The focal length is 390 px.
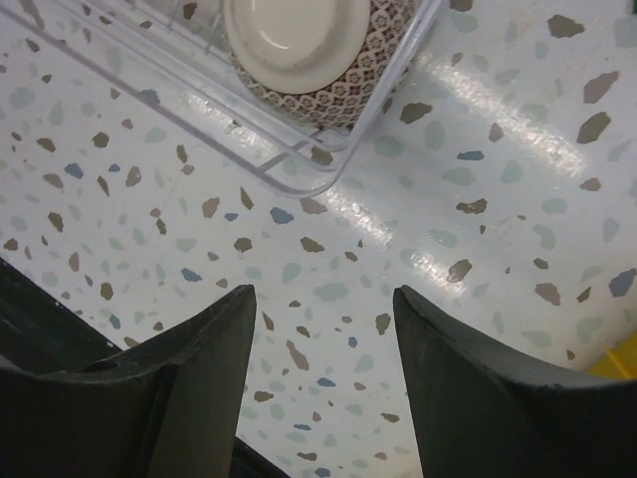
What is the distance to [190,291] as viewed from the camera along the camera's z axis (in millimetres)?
344

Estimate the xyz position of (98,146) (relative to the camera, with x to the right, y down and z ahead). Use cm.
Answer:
(-18.9, -8.1, 32.1)

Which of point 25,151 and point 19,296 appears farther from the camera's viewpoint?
point 19,296

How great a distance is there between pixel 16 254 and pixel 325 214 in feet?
1.054

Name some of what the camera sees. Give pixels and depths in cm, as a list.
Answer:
- grey bowl (297, 45): 18.1 cm

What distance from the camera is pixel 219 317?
0.351ft

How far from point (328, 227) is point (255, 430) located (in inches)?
8.71

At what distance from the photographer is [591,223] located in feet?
0.815

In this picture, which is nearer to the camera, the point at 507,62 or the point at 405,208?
the point at 507,62

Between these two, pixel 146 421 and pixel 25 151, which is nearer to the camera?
pixel 146 421

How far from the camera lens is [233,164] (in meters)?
0.296

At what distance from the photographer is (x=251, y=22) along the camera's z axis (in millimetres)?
183

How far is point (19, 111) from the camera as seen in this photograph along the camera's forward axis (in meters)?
0.329

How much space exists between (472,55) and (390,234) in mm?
125

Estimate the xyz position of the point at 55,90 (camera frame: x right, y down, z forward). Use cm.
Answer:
(-22.0, -12.6, 31.4)

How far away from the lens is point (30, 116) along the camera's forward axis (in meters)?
0.329

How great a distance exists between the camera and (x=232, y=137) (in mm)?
290

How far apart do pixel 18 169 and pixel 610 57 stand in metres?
0.460
